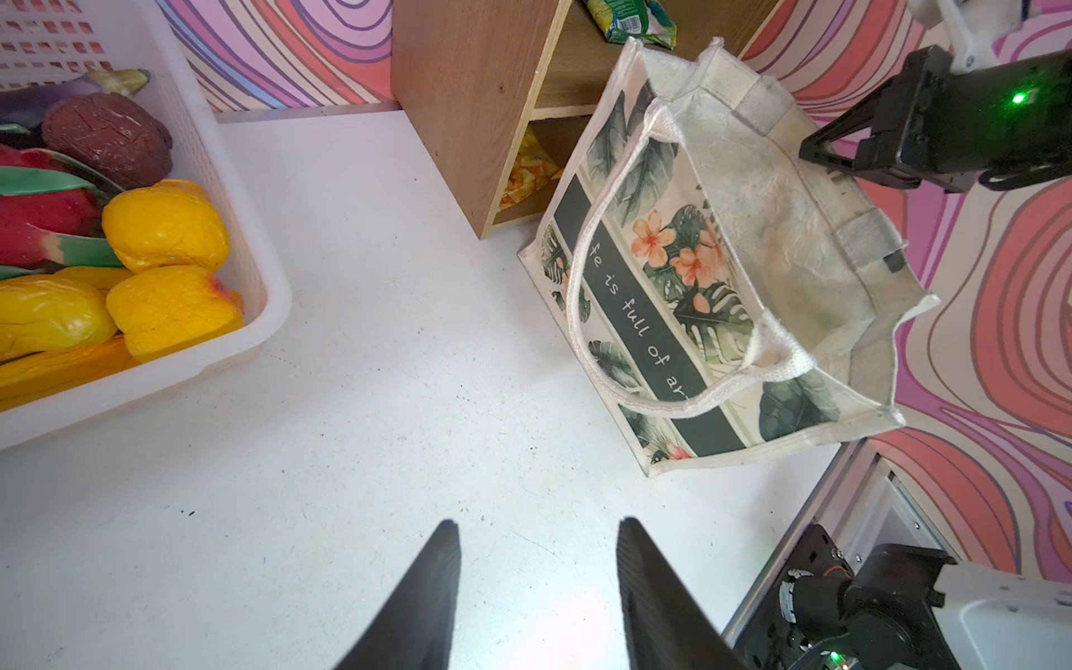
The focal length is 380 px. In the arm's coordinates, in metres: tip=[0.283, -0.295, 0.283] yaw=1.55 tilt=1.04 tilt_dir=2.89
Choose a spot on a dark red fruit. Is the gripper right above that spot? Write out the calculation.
Dark red fruit: at (110, 143)
Where the gripper would land: (415, 561)
Offset right in the picture: about -0.289 m
Offset up in the picture: about 0.272 m
Picture right, in the arm's axes = (cos(yaw), sin(yaw)) = (cos(1.55), sin(1.55)) = (0.021, 1.000)
Picture up, in the arm's axes = (-sin(yaw), cos(yaw)) = (-1.000, 0.021)
Move = offset right * picture right + offset up * picture up = -0.289 * (0.021, 1.000) + 0.272 * (-1.000, 0.021) = (-0.278, -0.283) m
Target = tip + move = (0.283, -0.295) + (-0.278, -0.283) = (0.005, -0.578) m
Distance to move = sqrt((-0.278)^2 + (-0.283)^2) = 0.397 m
Lined up (within 0.02 m)? 0.397 >= 0.02, so no
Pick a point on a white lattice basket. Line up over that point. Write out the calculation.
White lattice basket: at (255, 278)
Where the gripper would land: (415, 561)
Offset right in the picture: about -0.148 m
Offset up in the picture: about 0.166 m
Picture right, in the arm's axes = (cos(yaw), sin(yaw)) = (cos(1.55), sin(1.55)) = (0.021, 1.000)
Picture up, in the arm's axes = (-sin(yaw), cos(yaw)) = (-1.000, 0.021)
Move = offset right * picture right + offset up * picture up = -0.148 * (0.021, 1.000) + 0.166 * (-1.000, 0.021) = (-0.169, -0.145) m
Target = tip + move = (0.283, -0.295) + (-0.169, -0.145) = (0.114, -0.440) m
Distance to move = sqrt((-0.169)^2 + (-0.145)^2) = 0.223 m
Lined up before moving (within 0.02 m)? 0.223 >= 0.02, so no
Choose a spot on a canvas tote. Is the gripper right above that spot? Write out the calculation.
Canvas tote: at (668, 324)
Where the gripper would land: (415, 561)
Offset right in the picture: about 0.158 m
Offset up in the picture: about 0.155 m
Picture right, in the arm's axes = (cos(yaw), sin(yaw)) = (cos(1.55), sin(1.55)) = (0.021, 1.000)
Picture up, in the arm's axes = (-sin(yaw), cos(yaw)) = (-1.000, 0.021)
Move = offset right * picture right + offset up * picture up = 0.158 * (0.021, 1.000) + 0.155 * (-1.000, 0.021) = (-0.152, 0.161) m
Target = tip + move = (0.283, -0.295) + (-0.152, 0.161) = (0.131, -0.134) m
Distance to move = sqrt((-0.152)^2 + 0.161^2) = 0.221 m
Lined up (within 0.02 m)? 0.221 >= 0.02, so no
